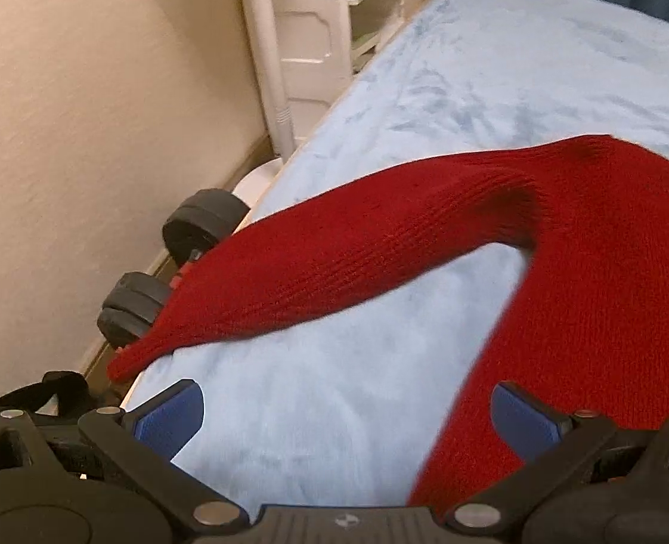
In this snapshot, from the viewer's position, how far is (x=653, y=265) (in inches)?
11.39

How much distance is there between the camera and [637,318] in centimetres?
26.8

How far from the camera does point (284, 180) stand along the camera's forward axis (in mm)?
431

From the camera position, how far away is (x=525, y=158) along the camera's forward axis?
14.88 inches

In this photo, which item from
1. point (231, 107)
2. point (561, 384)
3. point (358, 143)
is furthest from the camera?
point (231, 107)

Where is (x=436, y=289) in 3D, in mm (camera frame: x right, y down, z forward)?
(76, 13, 326)

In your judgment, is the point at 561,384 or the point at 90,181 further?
the point at 90,181

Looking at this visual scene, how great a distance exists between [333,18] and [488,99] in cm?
51.2

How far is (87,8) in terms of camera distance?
540 millimetres

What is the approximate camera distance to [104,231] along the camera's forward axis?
2.440 ft

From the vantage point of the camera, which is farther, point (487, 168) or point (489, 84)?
point (489, 84)

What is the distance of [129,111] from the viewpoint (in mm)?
718

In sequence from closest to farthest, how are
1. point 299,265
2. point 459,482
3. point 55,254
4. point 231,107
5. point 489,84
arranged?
point 459,482
point 299,265
point 489,84
point 55,254
point 231,107

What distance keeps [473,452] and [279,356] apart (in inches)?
5.66

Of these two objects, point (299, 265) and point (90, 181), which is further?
point (90, 181)

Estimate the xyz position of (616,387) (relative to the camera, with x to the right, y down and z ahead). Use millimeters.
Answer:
(186, 76, 244)

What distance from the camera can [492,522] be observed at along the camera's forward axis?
0.187 ft

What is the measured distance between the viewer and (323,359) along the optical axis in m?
0.30

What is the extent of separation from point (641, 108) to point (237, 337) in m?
0.63

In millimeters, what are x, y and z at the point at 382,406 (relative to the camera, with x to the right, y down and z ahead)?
(30, 84, 268)

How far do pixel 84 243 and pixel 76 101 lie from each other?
25.1cm

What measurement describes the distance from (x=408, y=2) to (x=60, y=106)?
3.460 ft

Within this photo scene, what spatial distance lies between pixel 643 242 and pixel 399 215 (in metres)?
0.21
